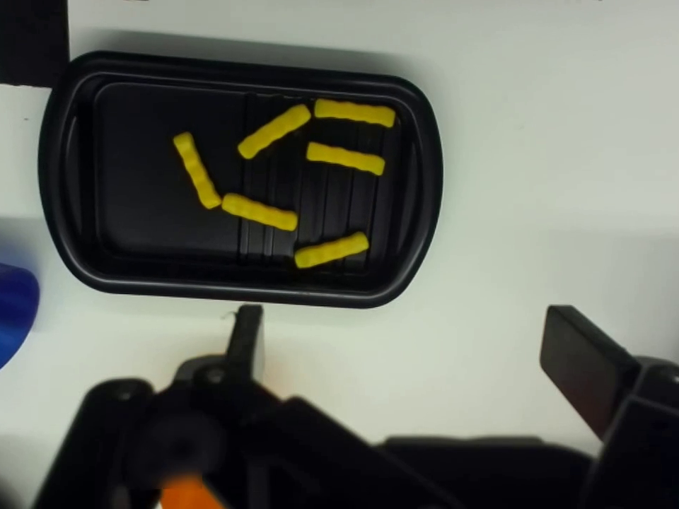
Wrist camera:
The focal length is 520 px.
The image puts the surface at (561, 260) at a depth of 40.2 cm.
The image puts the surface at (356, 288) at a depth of 36.7 cm.
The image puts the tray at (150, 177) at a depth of 35.4 cm.
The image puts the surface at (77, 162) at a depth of 32.8 cm.
